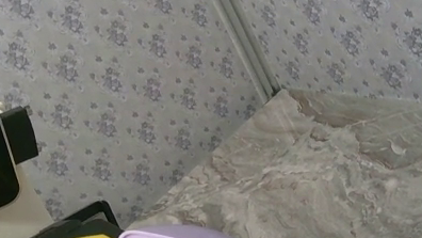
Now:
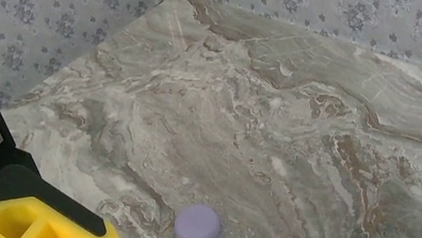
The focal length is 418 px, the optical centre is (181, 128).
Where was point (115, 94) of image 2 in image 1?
[231, 196]
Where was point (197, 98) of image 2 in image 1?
[309, 190]
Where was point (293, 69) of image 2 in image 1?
[406, 146]
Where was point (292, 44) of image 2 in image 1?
[402, 120]
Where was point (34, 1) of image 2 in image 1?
[154, 123]
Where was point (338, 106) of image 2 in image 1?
out of view
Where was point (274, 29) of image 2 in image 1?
[380, 108]
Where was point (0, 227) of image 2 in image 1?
moved
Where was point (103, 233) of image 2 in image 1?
moved
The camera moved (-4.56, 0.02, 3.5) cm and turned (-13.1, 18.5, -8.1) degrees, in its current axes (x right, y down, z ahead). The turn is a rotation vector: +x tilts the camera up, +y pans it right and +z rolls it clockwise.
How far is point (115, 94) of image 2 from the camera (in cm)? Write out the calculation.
Match in image 1: (231, 196)
Lens distortion: small
Corrected for the turn = (231, 196) rotated by (13.1, -18.5, 8.1) degrees = (91, 96)
Shift in x = 91 − 115 = -24 px
Pixels from centre = 91 − 181 = -90 px
Depth = (focal length × move right − pixels from centre × move ahead) / shift = (418 × (-4.56) − (-90) × 3.5) / (-24) = (-1906.08 − (-315)) / (-24) = -1591.08 / (-24) = 66.3 cm
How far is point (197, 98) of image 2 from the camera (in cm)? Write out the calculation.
Match in image 1: (309, 190)
Lens distortion: small
Corrected for the turn = (309, 190) rotated by (13.1, -18.5, 8.1) degrees = (167, 100)
Shift in x = 167 − 197 = -30 px
Pixels from centre = 167 − 181 = -14 px
Depth = (focal length × move right − pixels from centre × move ahead) / shift = (418 × (-4.56) − (-14) × 3.5) / (-30) = (-1906.08 − (-49)) / (-30) = -1857.08 / (-30) = 61.9 cm
